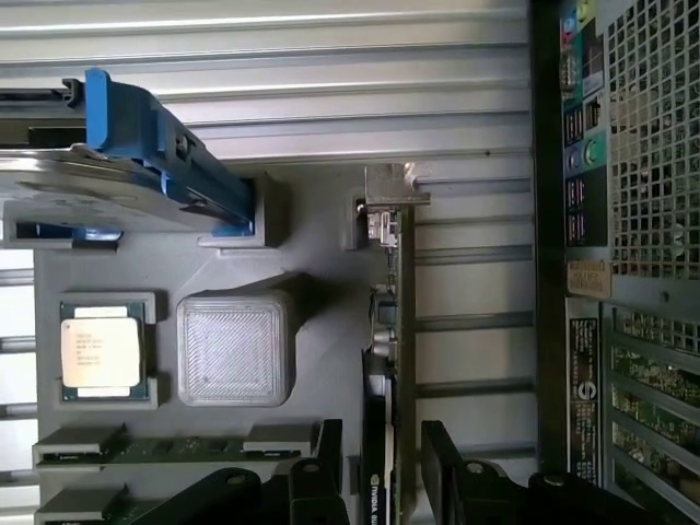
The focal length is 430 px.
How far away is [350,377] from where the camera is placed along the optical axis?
24.6cm

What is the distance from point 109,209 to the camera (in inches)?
6.18

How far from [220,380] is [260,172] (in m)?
0.12

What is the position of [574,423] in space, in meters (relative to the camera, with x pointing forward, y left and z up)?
(0.237, -0.126, -0.087)

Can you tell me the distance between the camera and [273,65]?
9.68 inches

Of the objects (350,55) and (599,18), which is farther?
(350,55)

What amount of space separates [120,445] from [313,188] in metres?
0.18

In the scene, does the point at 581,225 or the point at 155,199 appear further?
the point at 581,225

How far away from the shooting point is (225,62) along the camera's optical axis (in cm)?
24.6

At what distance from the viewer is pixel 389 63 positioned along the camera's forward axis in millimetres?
246

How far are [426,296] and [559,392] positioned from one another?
90 mm

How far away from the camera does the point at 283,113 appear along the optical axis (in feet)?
0.81

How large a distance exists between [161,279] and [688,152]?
248 mm

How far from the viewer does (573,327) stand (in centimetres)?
23.5

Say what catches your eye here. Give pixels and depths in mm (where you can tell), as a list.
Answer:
- blue-framed hard drive (120, 163)
- grey parts tray (316, 361): 246 mm
- ridged grey block (234, 348): 105 mm
- processor chip (101, 348): 227 mm

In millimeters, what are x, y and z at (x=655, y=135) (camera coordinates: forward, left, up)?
(164, -119, 51)

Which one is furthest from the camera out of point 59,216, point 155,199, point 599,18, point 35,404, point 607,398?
point 35,404

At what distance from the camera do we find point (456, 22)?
24.5 cm
